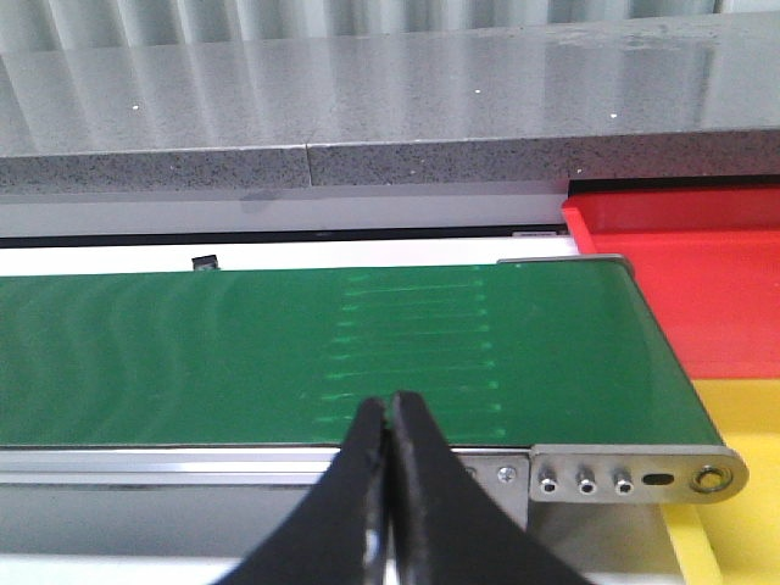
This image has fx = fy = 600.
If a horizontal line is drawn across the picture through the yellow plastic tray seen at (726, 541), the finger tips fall above it.
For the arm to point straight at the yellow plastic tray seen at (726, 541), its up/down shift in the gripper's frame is 5.2 in down.
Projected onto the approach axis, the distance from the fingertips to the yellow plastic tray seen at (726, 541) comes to 4.5 in.
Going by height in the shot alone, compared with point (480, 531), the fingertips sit higher.
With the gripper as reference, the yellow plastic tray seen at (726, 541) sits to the right.
